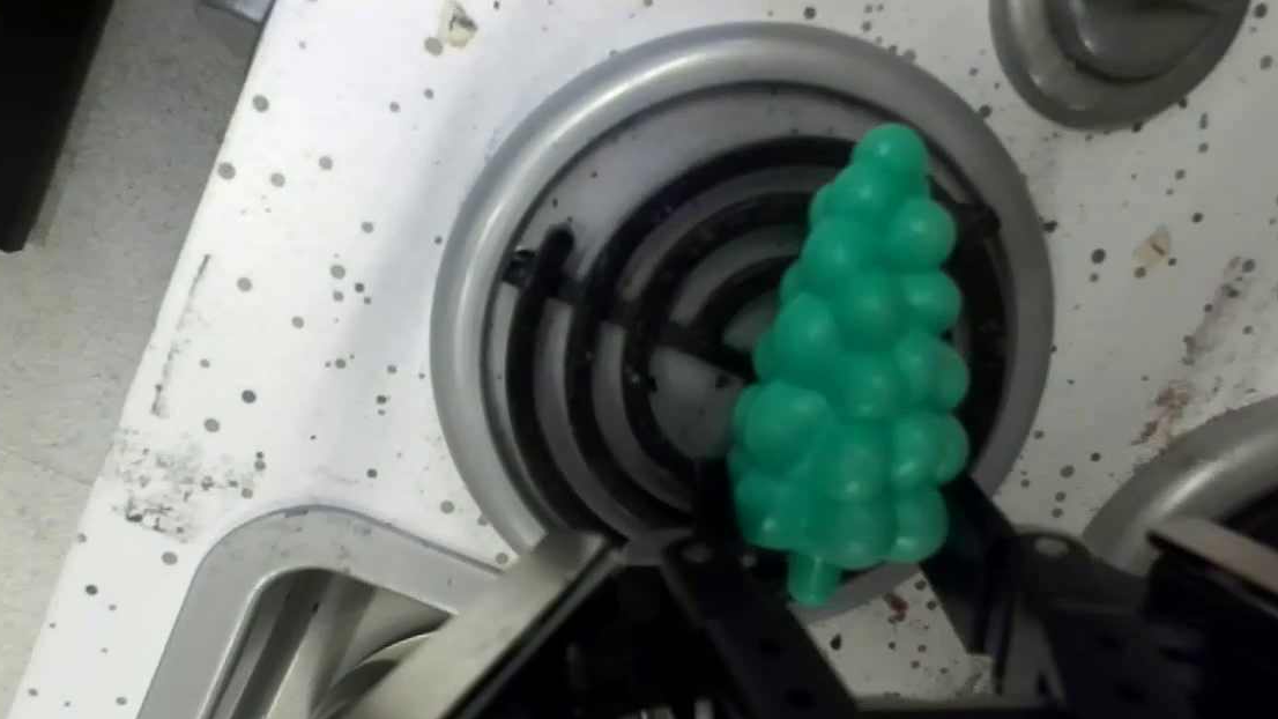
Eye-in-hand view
The green toy: how wide (cm)?
Answer: 3.8 centimetres or so.
How long does the green toy measure from end to end (cm)?
Answer: Looks like 7.4 centimetres.
I want to know how far the green toy at <849, 449> is from the grey rounded form at <741, 53>. Measure in cm.
Answer: Estimated: 8.1 centimetres.
